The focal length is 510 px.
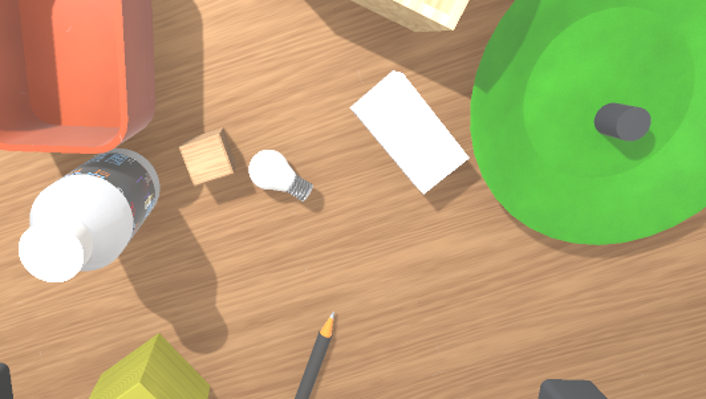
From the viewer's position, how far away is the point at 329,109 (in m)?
0.337

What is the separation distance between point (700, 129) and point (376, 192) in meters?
0.209

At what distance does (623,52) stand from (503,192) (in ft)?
0.368

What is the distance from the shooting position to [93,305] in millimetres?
352

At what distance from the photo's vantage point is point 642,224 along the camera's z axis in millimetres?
372

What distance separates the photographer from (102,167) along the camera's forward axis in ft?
0.901

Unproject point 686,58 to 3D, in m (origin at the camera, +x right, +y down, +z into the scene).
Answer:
(0.204, -0.088, 0.359)

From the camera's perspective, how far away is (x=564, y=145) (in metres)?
0.364

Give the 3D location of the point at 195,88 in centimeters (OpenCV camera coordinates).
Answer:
(-10.2, -7.2, 31.9)

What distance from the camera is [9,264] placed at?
333 mm

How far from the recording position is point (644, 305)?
0.416 metres

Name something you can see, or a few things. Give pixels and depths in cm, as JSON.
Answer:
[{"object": "bulb", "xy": [278, 175], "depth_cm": 31.9}, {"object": "bin", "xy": [49, 17], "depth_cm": 29.0}, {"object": "cap", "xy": [623, 121], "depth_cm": 34.0}, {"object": "block", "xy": [209, 157], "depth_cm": 30.7}, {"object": "pen", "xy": [311, 371], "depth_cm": 38.3}, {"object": "bottle", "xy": [89, 215], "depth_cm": 23.7}]

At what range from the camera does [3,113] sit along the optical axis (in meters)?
0.269
